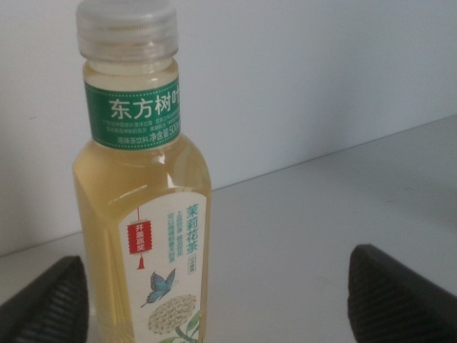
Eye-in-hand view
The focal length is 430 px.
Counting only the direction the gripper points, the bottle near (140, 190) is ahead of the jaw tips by 7 cm.
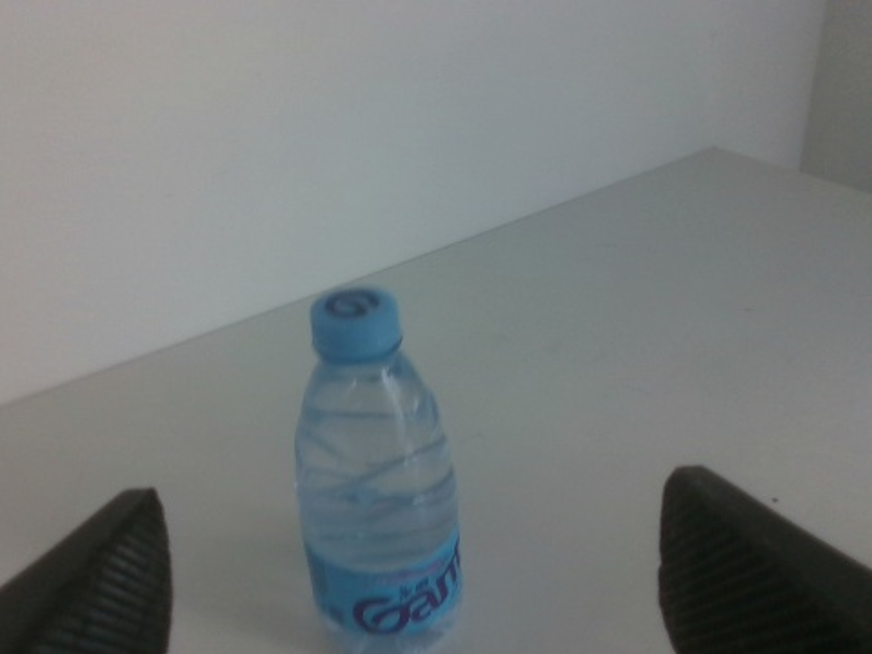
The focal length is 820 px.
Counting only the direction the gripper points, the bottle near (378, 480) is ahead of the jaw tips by 15 cm.
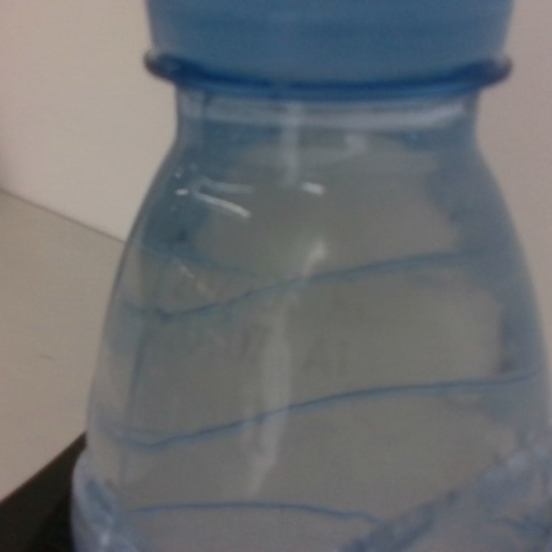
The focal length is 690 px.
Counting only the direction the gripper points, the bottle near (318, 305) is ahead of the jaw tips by 18 cm.
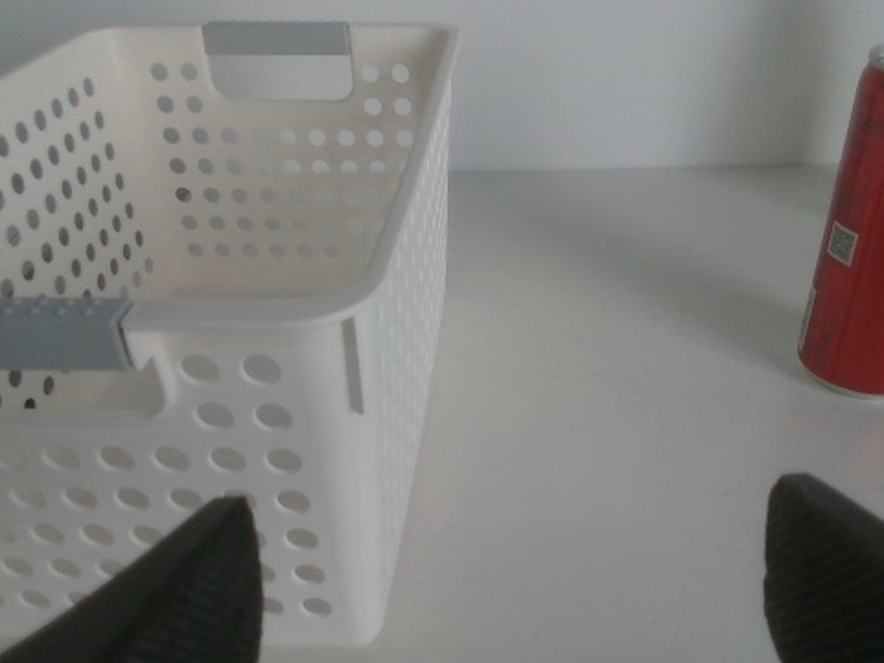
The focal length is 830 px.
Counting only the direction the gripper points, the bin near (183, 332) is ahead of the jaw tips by 7 cm.
